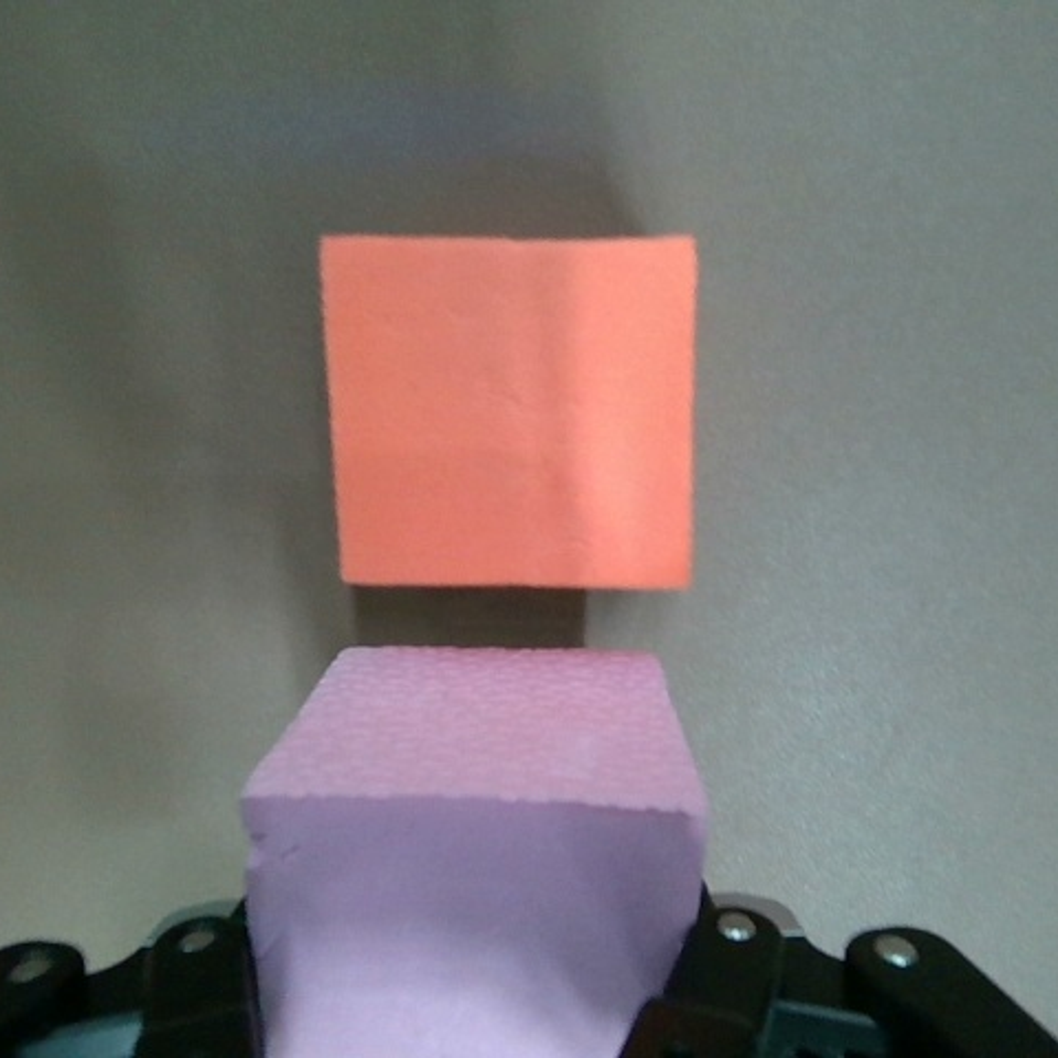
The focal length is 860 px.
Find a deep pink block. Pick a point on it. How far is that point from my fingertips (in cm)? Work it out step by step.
Where the fingertips would meet: pixel (488, 843), depth ≈ 16.4 cm
Deep pink block: pixel (479, 821), depth ≈ 10.6 cm
Forward = object depth - fingertip depth = 10.6 - 16.4 = -5.8 cm
Right of the fingertips ≈ 0.3 cm
Down from the fingertips ≈ -2.4 cm
Total distance = sqrt(forward^2 + right^2 + down^2) = sqrt((-5.8)^2 + 0.3^2 + (-2.4)^2) = 6.3 cm
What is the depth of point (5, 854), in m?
0.23
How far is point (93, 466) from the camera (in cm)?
21.1
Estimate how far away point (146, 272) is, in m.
0.20
